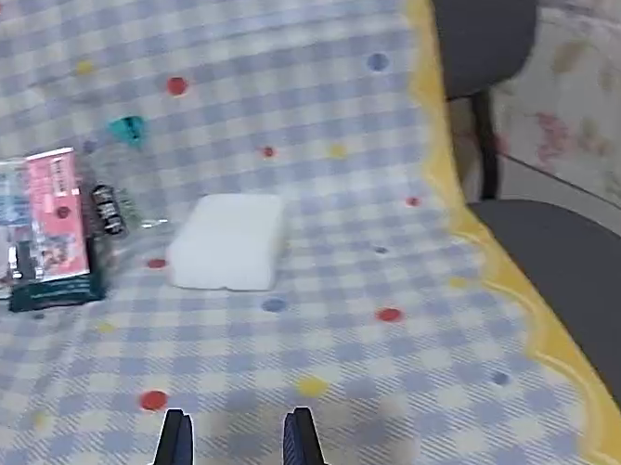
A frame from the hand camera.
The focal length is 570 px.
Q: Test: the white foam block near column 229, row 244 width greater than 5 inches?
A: no
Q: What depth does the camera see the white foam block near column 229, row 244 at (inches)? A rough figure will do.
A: 15
